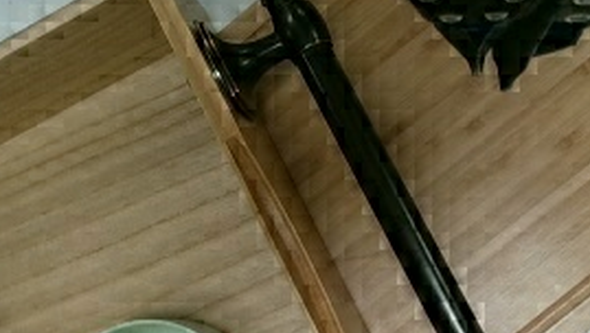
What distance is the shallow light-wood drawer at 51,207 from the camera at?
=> 17.9 inches
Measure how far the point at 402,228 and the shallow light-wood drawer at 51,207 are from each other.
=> 9.3 inches
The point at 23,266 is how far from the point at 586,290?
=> 14.0 inches
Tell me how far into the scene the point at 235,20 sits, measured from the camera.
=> 18.7 inches
